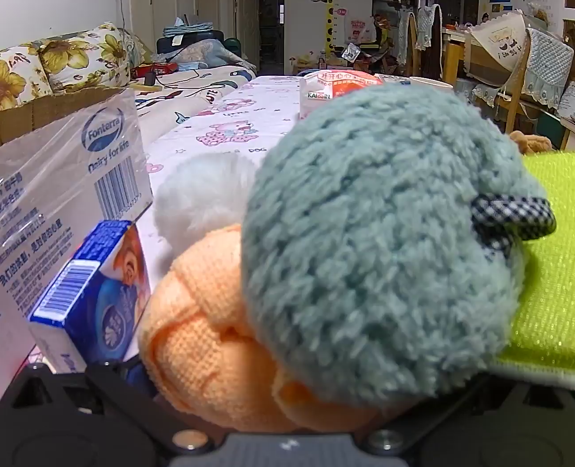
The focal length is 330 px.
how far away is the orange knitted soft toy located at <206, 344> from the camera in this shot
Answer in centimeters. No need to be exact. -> 9 centimeters
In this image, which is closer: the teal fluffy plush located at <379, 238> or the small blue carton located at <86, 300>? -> the teal fluffy plush
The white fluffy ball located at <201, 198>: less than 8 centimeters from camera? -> nope
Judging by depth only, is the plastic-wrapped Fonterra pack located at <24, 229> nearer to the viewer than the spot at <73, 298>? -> nope
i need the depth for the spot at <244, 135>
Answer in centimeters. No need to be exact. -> 41 centimeters
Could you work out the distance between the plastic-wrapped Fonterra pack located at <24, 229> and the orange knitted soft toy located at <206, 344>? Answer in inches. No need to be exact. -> 5 inches
